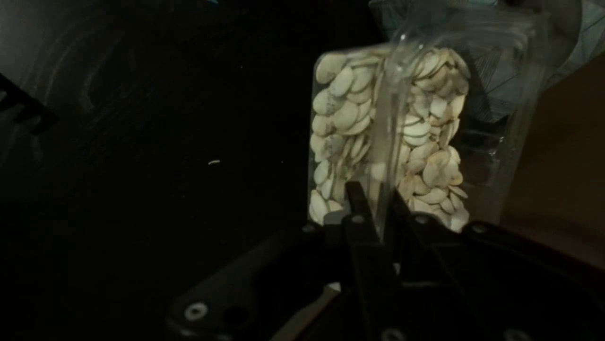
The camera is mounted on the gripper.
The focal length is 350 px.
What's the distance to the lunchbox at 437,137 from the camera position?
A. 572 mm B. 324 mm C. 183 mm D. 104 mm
C
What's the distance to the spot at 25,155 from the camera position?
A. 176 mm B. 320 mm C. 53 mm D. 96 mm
B
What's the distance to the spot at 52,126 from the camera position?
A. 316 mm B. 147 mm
A
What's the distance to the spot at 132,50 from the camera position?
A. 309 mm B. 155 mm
A
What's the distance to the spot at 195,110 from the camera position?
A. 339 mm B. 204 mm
A
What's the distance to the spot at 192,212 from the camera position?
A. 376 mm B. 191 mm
A
